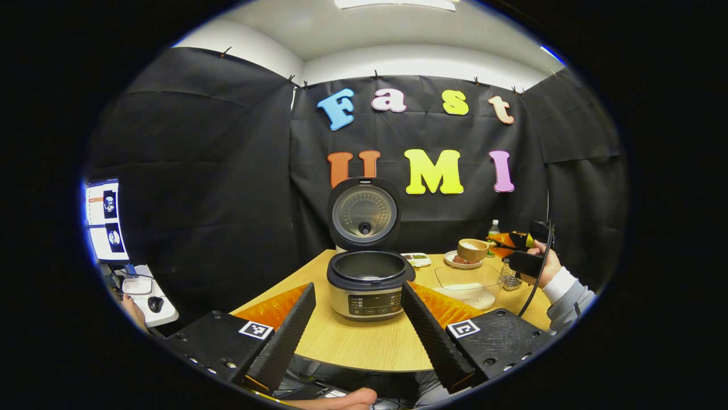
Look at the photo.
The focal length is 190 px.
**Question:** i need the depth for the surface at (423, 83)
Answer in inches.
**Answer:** Approximately 36.6 inches.

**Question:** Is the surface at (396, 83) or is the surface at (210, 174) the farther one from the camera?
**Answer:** Probably the surface at (396, 83).

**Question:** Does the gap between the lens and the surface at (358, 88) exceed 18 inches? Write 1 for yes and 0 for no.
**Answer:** 1

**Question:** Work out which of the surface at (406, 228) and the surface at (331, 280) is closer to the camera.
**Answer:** That would be the surface at (331, 280).

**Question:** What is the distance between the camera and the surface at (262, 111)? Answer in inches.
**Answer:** 31.6 inches or so.

